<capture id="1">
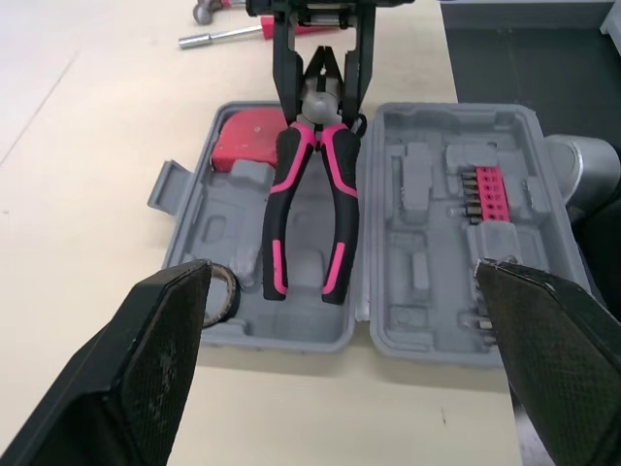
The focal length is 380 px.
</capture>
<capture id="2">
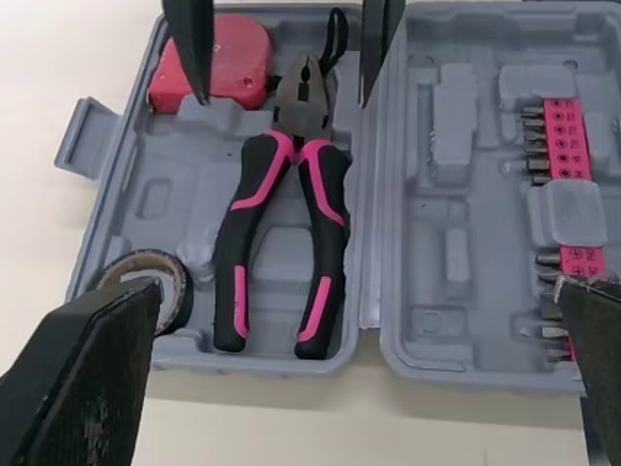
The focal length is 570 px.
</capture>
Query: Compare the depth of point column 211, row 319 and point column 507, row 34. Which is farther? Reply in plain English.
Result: Looks like point column 507, row 34.
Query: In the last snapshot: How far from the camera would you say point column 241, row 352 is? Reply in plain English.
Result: Maybe 224 millimetres.
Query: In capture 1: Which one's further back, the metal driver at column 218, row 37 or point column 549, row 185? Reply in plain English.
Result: The metal driver at column 218, row 37 is deeper.
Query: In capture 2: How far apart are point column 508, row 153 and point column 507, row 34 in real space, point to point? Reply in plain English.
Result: My estimate is 76 millimetres.
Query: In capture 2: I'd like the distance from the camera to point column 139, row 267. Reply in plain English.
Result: It's roughly 245 millimetres from the lens.
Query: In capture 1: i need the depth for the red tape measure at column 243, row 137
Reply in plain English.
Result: 290 millimetres from the camera.
